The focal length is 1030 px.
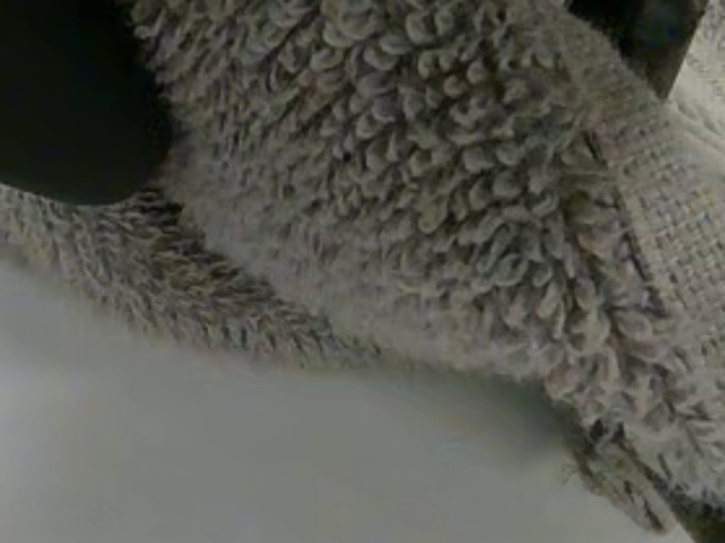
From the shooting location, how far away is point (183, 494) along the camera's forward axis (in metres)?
0.134

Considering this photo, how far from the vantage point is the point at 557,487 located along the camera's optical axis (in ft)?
0.564

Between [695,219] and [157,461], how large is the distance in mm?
72

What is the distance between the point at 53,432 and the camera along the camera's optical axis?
12.8 cm

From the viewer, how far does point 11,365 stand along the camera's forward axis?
5.08 inches

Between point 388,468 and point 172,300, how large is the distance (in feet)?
0.139

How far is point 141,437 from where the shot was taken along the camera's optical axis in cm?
13.5

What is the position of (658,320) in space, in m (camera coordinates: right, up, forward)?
(0.030, -0.005, 0.110)

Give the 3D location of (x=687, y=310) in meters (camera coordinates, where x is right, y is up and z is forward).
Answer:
(0.033, -0.004, 0.110)

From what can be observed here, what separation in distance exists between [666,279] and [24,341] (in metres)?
0.079

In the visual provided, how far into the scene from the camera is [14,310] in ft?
0.434

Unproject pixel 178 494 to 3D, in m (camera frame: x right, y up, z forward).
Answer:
(-0.024, -0.030, 0.134)

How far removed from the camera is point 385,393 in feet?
0.535

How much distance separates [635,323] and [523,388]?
7.2cm

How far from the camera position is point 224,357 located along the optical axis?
14.8 centimetres

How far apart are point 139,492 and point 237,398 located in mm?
22

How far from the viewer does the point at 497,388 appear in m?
0.177
